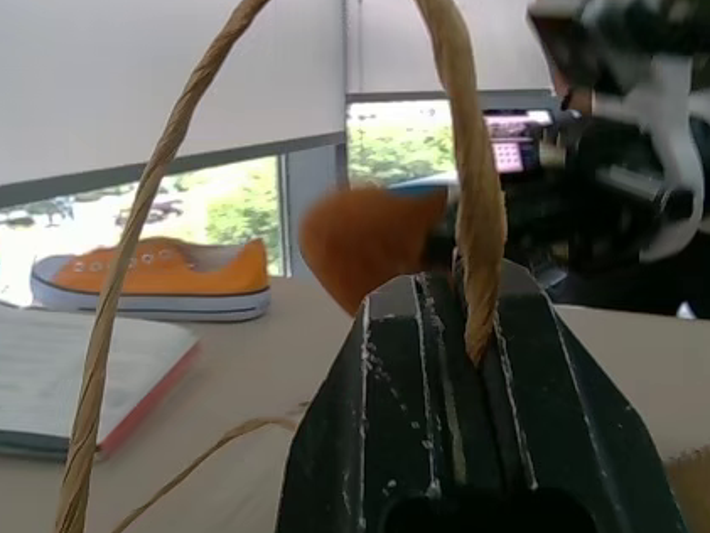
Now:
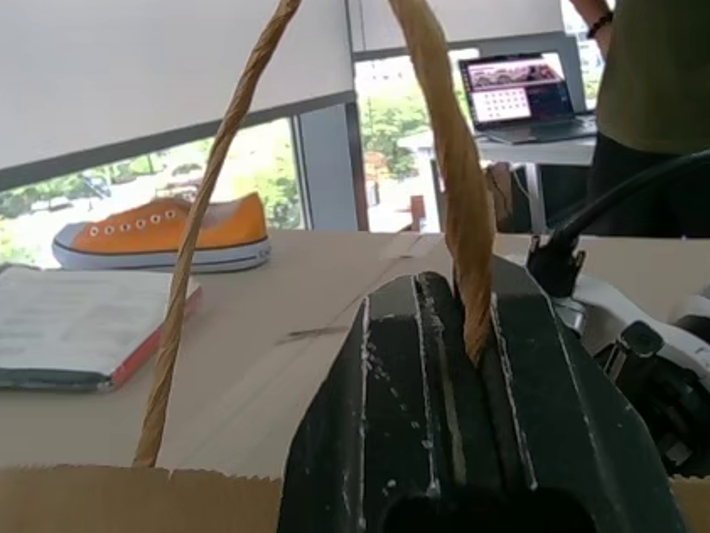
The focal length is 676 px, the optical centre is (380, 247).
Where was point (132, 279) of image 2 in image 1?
[122, 327]
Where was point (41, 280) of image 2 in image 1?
[18, 321]
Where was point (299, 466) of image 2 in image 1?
on the gripper
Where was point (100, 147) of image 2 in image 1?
[85, 174]
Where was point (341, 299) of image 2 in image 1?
hidden
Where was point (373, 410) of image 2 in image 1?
on the gripper
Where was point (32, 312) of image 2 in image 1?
[8, 360]
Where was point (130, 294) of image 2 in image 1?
[120, 345]
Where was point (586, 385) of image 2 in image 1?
on the gripper
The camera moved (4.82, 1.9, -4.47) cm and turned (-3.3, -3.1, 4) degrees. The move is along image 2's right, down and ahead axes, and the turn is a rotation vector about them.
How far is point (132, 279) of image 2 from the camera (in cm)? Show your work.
In image 1: (122, 327)
Lens distortion: small
Without the rotation = (122, 327) rotated by (3.3, 3.1, -4) degrees = (169, 303)
Disparity in x = 169 - 132 = 37 px
Pixels from centre = 169 - 380 = -211 px
Depth = (focal length * move right - pixels from centre * move ahead) / disparity = (676 * 4.82 - (-211) * (-4.47)) / 37 = (3258.32 - 943.17) / 37 = 2315.15 / 37 = 62.6 cm
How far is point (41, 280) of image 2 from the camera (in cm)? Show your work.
In image 1: (18, 321)
Lens distortion: small
Without the rotation = (18, 321) rotated by (3.3, 3.1, -4) degrees = (70, 303)
Disparity in x = 70 - 41 = 29 px
Pixels from centre = 70 - 380 = -310 px
Depth = (focal length * move right - pixels from centre * move ahead) / disparity = (676 * 4.82 - (-310) * (-4.47)) / 29 = (3258.32 - 1385.7) / 29 = 1872.62 / 29 = 64.6 cm
